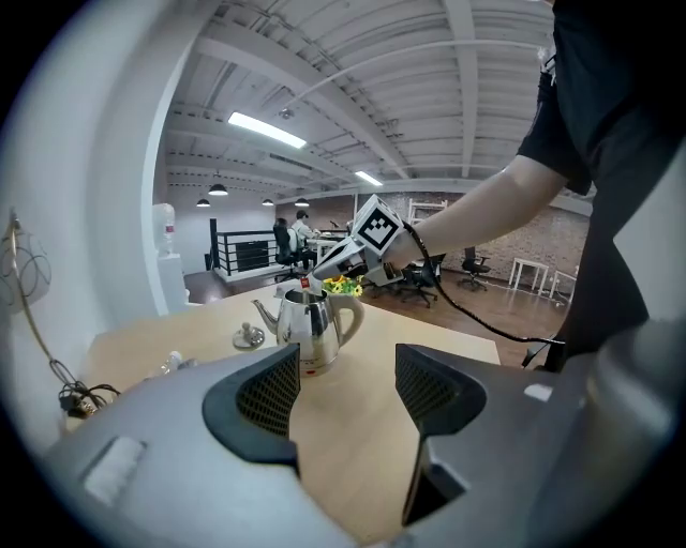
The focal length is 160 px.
How far are the point at (213,338) and the point at (229,141) from each other?
A) 58 feet
B) 12 feet
C) 26 feet
D) 6 feet
Answer: B) 12 feet
How much farther from the camera is the point at (344,204) than the point at (229,141)?
A) 10 feet
B) 3 feet
C) 5 feet
Answer: A) 10 feet
In terms of distance from the camera, does the point at (213,338) exceed the point at (448,324)?
A) Yes
B) No
Answer: B) No
How far back from the lens is the point at (310,135)?
A) 6 feet
B) 14 feet
C) 9 feet
Answer: C) 9 feet
Tell me the distance from the viewpoint to the point at (255,301).
Answer: 1 foot.
Give an estimate of the distance between the point at (255,301) and the point at (310,135).
A) 8 feet
B) 12 feet
Answer: B) 12 feet
